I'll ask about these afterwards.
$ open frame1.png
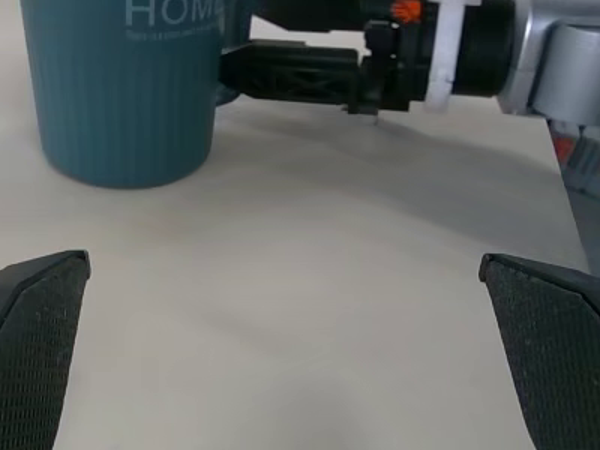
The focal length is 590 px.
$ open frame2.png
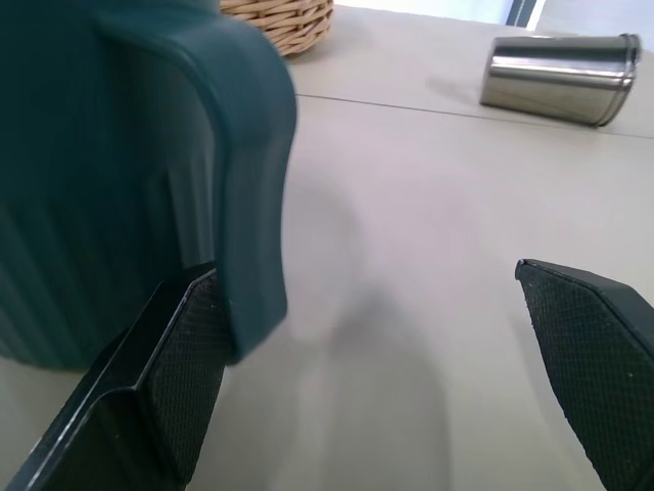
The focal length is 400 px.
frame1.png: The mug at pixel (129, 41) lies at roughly 0.194 m from the camera.
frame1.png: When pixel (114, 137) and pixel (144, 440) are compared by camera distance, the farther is pixel (114, 137).
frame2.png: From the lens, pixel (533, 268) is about 0.095 m away.
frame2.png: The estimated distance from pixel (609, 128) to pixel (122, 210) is 0.351 m.
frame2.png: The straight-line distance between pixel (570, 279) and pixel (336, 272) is 0.081 m.
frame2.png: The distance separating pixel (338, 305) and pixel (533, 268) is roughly 0.062 m.
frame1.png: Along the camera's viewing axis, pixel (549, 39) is 0.251 m out.
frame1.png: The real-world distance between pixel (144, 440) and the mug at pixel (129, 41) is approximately 0.127 m.
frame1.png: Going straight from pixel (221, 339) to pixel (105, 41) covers 0.106 m.
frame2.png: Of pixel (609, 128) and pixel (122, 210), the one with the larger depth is pixel (609, 128).
